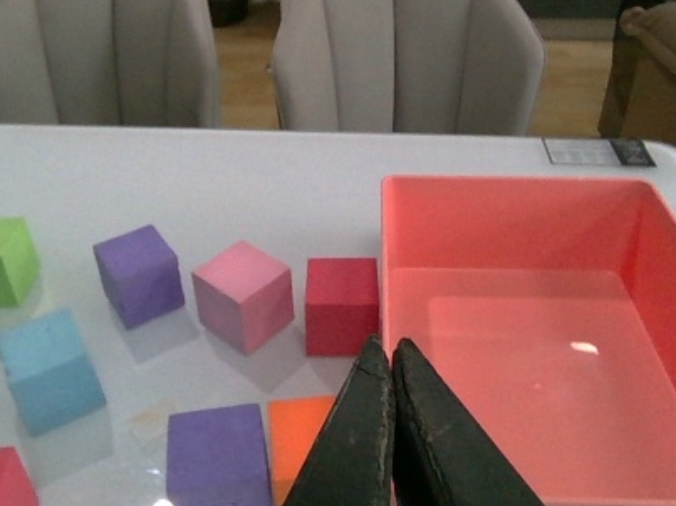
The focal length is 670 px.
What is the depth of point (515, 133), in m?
1.176
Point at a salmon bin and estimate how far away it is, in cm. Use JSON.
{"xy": [559, 299], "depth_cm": 62.8}
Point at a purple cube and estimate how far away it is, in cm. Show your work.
Pixel: (217, 446)
Edges: (167, 480), (267, 467)
Span in the image = √((267 - 167)² + (480 - 467)²) = 101 px
True span ≈ 6.1 cm
Depth = focal length × true span / span in the image = 670 × 6.1 / 101 = 40.5 cm
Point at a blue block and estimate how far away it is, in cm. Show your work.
Pixel: (52, 379)
Edges: (28, 323), (69, 420)
Span in the image = √((69 - 28)² + (420 - 323)²) = 105 px
True span ≈ 8.2 cm
Depth = focal length × true span / span in the image = 670 × 8.2 / 105 = 52.3 cm
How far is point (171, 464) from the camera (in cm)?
41.3
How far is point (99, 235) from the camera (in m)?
0.732
